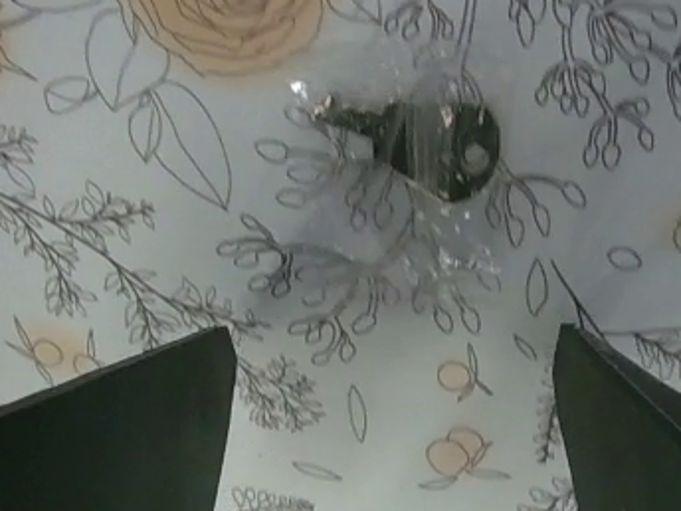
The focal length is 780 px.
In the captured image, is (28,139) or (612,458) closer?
(612,458)

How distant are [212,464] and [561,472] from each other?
0.075 m

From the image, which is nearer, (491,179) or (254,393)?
(491,179)

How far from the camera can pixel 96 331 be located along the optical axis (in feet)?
0.556

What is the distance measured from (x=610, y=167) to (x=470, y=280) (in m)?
0.034

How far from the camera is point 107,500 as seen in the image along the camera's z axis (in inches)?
3.61

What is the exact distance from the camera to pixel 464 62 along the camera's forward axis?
0.133m

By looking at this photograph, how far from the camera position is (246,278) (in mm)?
157

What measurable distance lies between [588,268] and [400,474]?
0.062 meters

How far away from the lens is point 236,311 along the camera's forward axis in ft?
0.528

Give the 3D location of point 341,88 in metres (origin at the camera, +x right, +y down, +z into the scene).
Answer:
(0.000, -0.030, 0.138)

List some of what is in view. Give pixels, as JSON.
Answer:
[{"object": "clear bag", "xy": [418, 147]}]

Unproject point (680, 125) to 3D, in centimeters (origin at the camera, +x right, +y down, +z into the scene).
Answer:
(5.9, -2.2, 12.9)

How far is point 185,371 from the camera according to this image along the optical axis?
121 millimetres

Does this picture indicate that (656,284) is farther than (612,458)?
Yes

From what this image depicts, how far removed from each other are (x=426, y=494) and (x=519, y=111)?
0.087 m

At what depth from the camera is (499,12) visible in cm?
12.8

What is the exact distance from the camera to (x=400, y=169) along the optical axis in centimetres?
14.2
